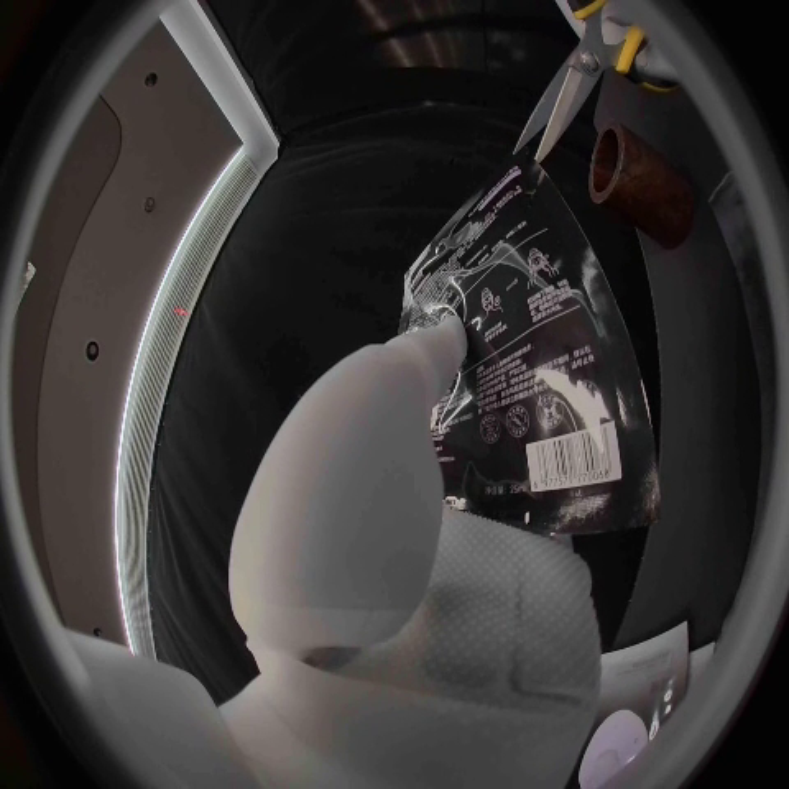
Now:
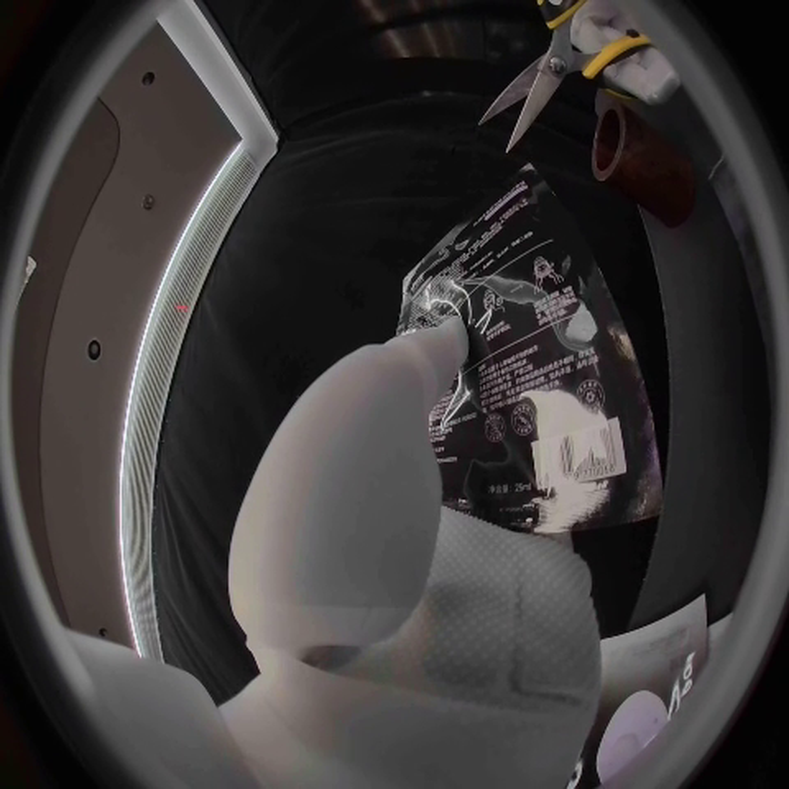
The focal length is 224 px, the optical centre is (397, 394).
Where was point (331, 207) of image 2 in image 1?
[330, 216]
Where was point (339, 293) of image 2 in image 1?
[336, 302]
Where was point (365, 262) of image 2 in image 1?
[363, 271]
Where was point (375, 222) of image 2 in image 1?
[373, 232]
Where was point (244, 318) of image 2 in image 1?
[242, 323]
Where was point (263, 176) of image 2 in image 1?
[264, 181]
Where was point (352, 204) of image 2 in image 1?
[351, 213]
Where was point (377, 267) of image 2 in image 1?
[374, 277]
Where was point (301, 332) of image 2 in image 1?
[299, 340]
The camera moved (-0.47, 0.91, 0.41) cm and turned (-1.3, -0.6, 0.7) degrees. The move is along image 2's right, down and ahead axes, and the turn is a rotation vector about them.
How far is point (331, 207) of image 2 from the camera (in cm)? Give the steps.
Same point in image 1: (330, 216)
Lens distortion: too large to triangulate
Depth ≈ 71.5 cm
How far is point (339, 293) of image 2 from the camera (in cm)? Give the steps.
Same point in image 1: (336, 302)
Lens distortion: too large to triangulate
Depth ≈ 63.4 cm
